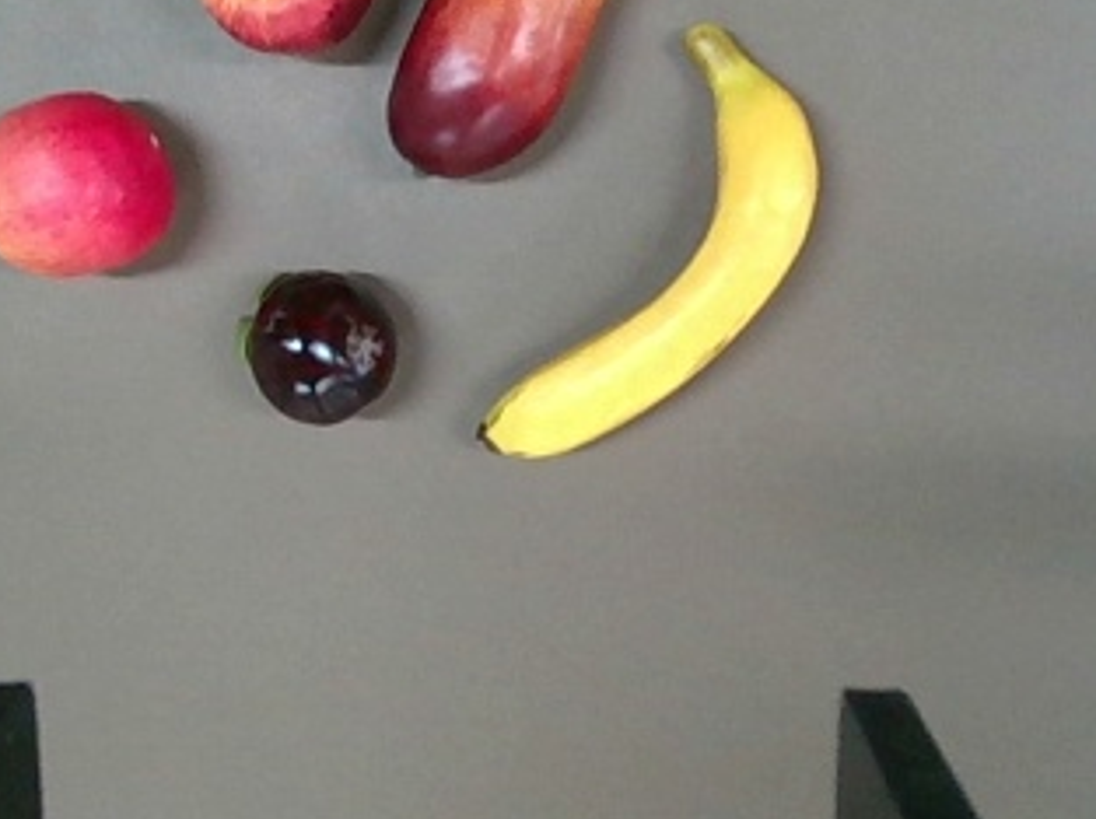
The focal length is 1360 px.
Measuring in pixels up from the bottom edge of the photo, is the oblong red-yellow mango at a lesser height than the plain red round fruit at column 71, row 183? Answer: no
Drawing a vertical line through the oblong red-yellow mango, how many of the yellow banana and the oblong red-yellow mango lie strictly to its left in the picture: one or none? Answer: none
In a list sorted by decreasing x-coordinate, would an object exactly at the image centre come after or before the plain red round fruit at column 71, row 183? Answer: before
Of the two ends of the x-interval covering the oblong red-yellow mango and the plain red round fruit at column 71, row 183, which, left or right, is set by the plain red round fruit at column 71, row 183? Answer: left
Panning a tight window horizontally from the small dark round fruit at column 316, row 344 toward the yellow banana: is that a pan to the left or right? Answer: right
Measuring in pixels up from the bottom edge of the photo, is the small dark round fruit at column 316, row 344 at a greater height than the plain red round fruit at column 71, row 183? Answer: no
